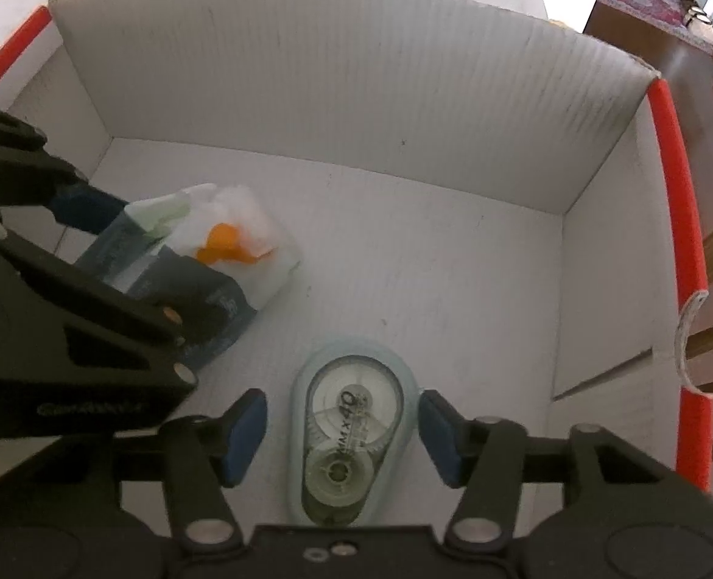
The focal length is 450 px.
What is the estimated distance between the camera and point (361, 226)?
0.709 ft

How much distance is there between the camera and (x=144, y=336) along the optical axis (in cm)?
10.4

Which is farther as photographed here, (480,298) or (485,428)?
(480,298)

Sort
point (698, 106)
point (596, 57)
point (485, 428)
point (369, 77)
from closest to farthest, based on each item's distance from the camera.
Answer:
point (485, 428) → point (596, 57) → point (369, 77) → point (698, 106)

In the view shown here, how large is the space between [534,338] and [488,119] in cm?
10.2

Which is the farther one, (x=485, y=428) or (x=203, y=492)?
(x=485, y=428)

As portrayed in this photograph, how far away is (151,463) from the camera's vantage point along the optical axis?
0.269ft

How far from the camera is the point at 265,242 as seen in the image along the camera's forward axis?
16.8 cm

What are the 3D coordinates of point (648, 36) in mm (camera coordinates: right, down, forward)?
(1386, -1197, 1563)

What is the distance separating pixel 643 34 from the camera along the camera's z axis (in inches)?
61.48

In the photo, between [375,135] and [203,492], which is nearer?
[203,492]

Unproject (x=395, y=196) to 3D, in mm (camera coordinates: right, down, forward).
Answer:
(19, -46, 223)

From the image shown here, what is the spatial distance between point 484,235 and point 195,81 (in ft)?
0.54

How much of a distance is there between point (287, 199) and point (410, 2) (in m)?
0.11

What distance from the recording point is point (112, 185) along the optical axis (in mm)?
224

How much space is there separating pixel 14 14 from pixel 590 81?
0.55m

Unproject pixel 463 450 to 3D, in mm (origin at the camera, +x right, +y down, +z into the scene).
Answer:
(24, 35, 94)

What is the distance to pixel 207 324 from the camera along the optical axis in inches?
6.39

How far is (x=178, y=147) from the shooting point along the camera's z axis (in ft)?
0.77

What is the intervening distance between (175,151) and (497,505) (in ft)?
0.79

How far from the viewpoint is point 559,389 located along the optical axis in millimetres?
182

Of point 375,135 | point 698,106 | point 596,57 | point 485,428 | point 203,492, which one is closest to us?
point 203,492

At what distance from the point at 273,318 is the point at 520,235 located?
0.416 feet
